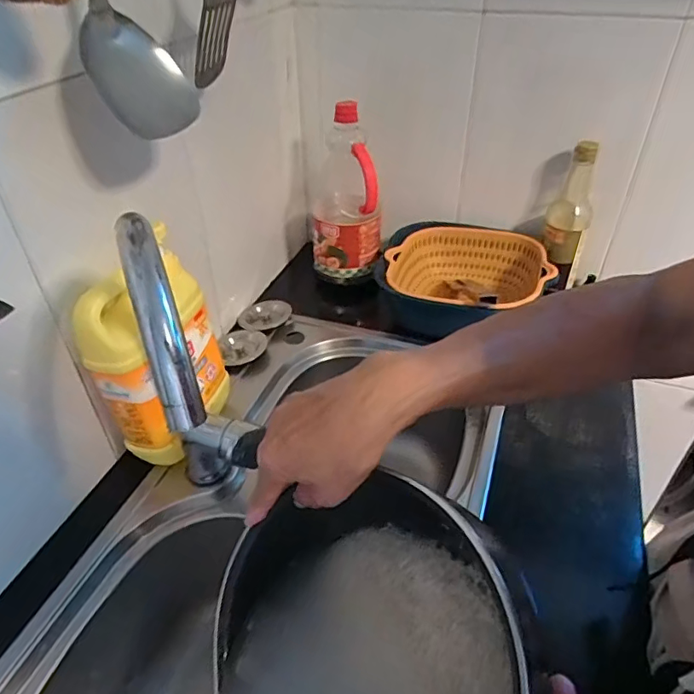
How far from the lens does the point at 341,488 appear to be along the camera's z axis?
0.33 metres

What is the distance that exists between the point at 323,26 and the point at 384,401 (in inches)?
33.38

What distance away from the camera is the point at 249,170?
107.3 centimetres

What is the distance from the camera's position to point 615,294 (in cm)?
37.0

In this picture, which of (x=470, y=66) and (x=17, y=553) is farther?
(x=470, y=66)

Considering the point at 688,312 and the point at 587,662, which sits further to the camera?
the point at 587,662

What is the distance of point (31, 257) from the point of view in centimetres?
47.6

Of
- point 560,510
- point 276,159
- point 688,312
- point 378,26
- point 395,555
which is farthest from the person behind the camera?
point 276,159

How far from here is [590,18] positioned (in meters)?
0.74

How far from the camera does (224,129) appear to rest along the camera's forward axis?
1.02 m

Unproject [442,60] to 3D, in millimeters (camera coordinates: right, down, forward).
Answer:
(170, -508, 942)

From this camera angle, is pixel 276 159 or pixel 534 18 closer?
pixel 534 18

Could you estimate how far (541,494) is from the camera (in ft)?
1.90

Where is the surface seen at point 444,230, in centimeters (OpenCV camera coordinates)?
(16.8, -20.0, 91.5)

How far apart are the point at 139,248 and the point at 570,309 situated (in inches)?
11.35

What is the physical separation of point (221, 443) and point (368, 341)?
33.5 centimetres

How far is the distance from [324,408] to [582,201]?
69.7 cm

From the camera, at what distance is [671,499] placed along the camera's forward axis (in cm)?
124.6

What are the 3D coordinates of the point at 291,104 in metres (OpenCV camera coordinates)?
(-0.096, -0.417, 0.915)

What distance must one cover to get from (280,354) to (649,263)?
27.03 inches

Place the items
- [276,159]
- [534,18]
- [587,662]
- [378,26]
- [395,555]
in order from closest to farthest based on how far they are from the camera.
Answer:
1. [395,555]
2. [587,662]
3. [534,18]
4. [378,26]
5. [276,159]

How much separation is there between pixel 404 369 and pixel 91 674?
0.50 m

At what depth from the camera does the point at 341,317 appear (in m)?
0.96
